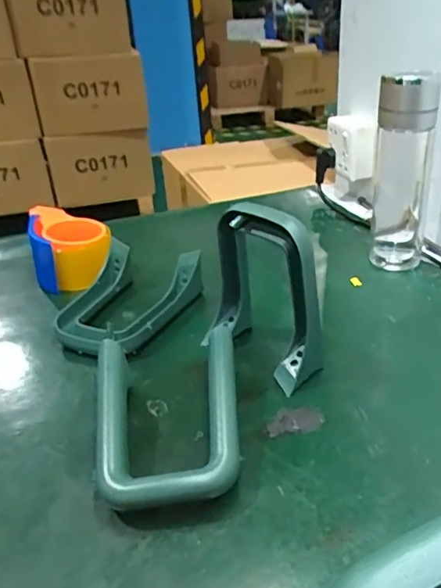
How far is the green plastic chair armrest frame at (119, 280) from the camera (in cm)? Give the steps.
Edges: (59, 340), (199, 251)
Physical size ≈ 19.5 cm
Apparent size = √((199 - 59)² + (340 - 251)²) = 166 px
Focal length ≈ 520 px
Distance from the camera = focal length · physical size / apparent size = 520 · 19.5 / 166 = 61.1 cm
